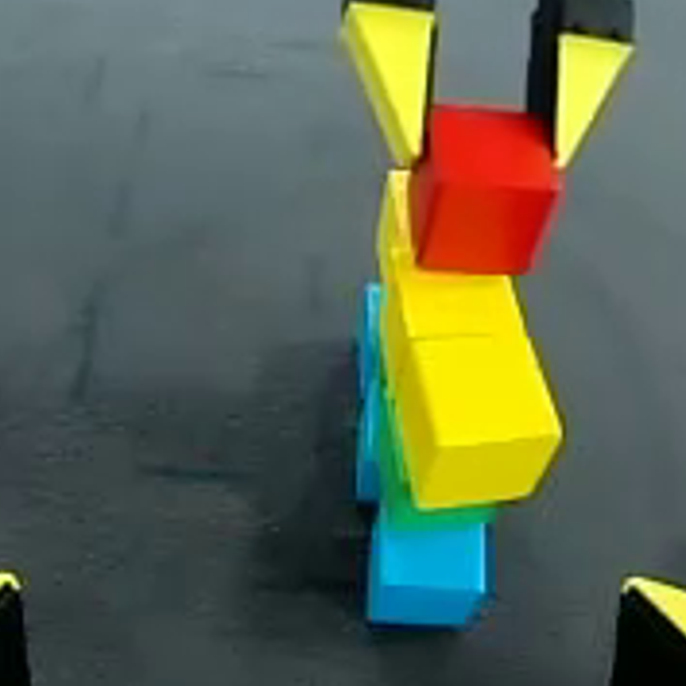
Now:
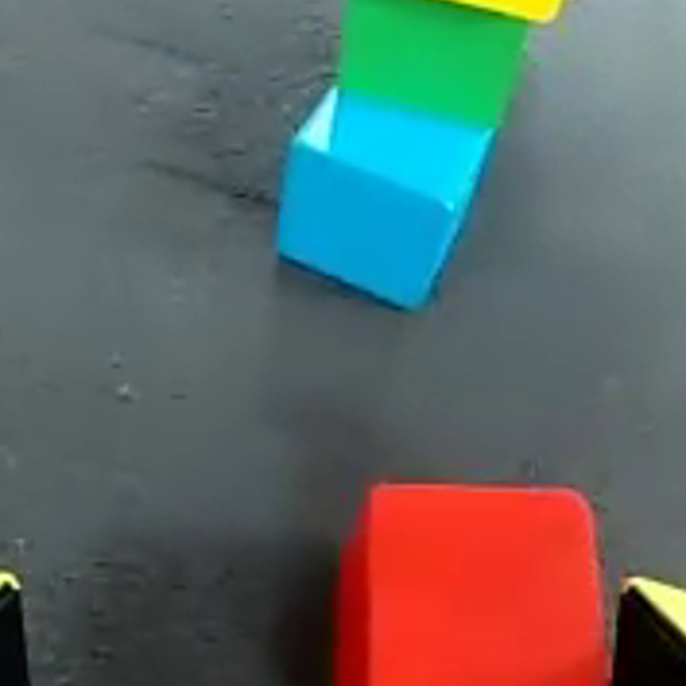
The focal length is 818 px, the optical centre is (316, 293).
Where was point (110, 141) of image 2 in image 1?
[221, 568]
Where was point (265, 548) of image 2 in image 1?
out of view
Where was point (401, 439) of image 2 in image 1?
out of view
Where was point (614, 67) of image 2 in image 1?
hidden
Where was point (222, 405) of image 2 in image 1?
out of view
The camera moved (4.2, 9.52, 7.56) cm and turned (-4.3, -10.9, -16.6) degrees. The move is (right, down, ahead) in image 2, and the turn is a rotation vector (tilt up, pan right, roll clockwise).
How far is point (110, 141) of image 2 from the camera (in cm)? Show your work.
In image 1: (221, 568)
Lens distortion: too large to triangulate
Depth by eye ≈ 17.5 cm
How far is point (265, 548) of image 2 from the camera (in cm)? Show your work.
In image 1: out of view, so can't triangulate
Depth by eye ≈ 12.6 cm
